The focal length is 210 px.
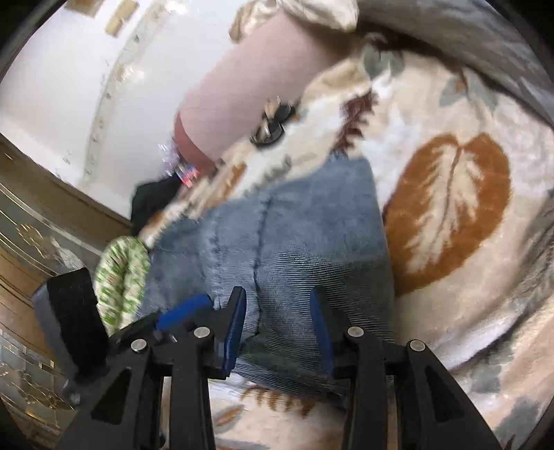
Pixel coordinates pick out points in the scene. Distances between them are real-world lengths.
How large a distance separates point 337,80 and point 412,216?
0.260m

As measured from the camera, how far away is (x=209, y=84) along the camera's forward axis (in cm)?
40.1

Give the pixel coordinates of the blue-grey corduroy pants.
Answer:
(294, 249)

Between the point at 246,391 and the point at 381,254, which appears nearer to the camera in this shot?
the point at 381,254

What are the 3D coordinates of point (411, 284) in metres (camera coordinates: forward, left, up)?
(0.110, -0.083, -0.029)

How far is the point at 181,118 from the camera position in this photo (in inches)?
18.76

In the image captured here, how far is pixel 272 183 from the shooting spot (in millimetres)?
273

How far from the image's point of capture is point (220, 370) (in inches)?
2.47

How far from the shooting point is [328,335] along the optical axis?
2.98 inches

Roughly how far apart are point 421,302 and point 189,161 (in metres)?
0.624

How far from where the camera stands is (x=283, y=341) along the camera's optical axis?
12.5cm

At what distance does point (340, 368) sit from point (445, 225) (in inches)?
4.41

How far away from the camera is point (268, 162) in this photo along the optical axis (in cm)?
31.0

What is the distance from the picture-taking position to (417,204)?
0.424 feet

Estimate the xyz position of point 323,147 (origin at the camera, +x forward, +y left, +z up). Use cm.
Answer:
(23.1, -5.6, 10.6)

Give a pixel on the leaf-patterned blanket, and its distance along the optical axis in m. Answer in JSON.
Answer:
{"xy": [450, 208], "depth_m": 0.107}

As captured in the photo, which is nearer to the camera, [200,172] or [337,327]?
[337,327]

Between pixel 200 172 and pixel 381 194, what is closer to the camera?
pixel 381 194

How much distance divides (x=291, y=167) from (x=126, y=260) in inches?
21.04
